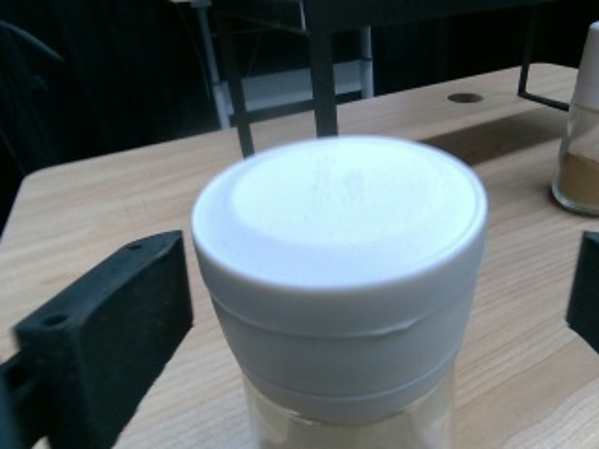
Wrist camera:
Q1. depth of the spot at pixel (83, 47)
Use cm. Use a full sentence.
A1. The spot at pixel (83, 47) appears at a camera distance of 166.8 cm.

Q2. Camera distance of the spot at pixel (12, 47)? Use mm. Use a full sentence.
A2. From the viewpoint of this photo, the spot at pixel (12, 47) is 1069 mm away.

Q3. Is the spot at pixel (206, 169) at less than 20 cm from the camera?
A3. No

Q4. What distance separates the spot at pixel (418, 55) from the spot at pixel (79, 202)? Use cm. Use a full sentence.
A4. The actual distance between the spot at pixel (418, 55) and the spot at pixel (79, 202) is close to 176.6 cm.

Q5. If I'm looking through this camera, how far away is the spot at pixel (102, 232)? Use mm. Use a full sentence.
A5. The spot at pixel (102, 232) sits 288 mm from the camera.

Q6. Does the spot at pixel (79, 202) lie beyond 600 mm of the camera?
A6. No

